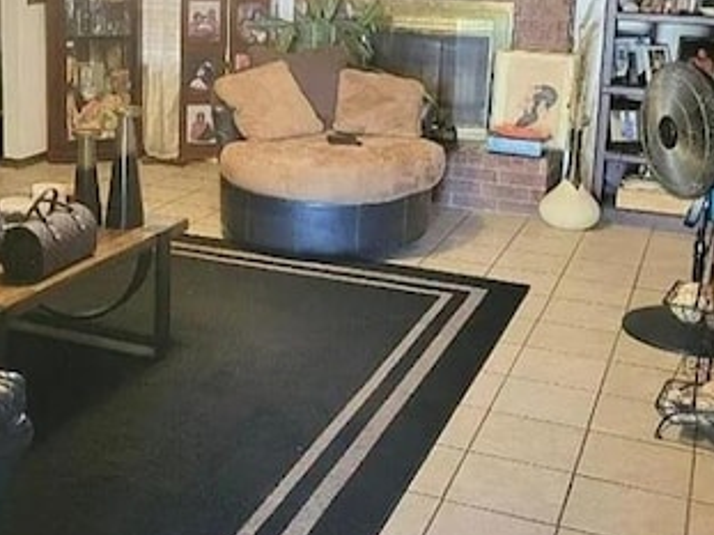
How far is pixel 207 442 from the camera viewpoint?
2.94m

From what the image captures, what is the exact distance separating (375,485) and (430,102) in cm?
274

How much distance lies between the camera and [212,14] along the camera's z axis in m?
5.91

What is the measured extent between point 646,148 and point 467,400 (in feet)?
3.25

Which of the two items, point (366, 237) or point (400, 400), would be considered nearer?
point (400, 400)

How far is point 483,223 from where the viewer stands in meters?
5.28

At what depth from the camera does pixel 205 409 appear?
10.2 ft

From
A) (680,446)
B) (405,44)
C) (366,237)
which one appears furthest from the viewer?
(405,44)

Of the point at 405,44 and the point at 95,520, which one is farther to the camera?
the point at 405,44

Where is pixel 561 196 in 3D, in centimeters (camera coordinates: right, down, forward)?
(98, -35, 529)

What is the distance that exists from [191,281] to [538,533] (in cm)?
197

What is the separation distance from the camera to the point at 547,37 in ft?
18.1

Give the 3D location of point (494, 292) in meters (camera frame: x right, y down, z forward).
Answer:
(0.53, 0.09, 4.27)

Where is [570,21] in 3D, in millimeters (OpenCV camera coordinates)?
(1077, -1245, 5462)

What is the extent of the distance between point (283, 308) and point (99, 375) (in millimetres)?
868

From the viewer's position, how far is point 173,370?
3365 mm

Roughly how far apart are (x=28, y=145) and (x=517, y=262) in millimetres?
2929

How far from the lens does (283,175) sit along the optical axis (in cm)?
444

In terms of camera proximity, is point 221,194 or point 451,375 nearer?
point 451,375

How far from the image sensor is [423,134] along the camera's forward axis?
5.15m

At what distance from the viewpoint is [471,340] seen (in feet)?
12.4

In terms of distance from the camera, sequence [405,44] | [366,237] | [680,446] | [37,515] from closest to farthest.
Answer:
[37,515]
[680,446]
[366,237]
[405,44]

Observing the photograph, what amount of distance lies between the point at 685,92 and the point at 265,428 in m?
1.56
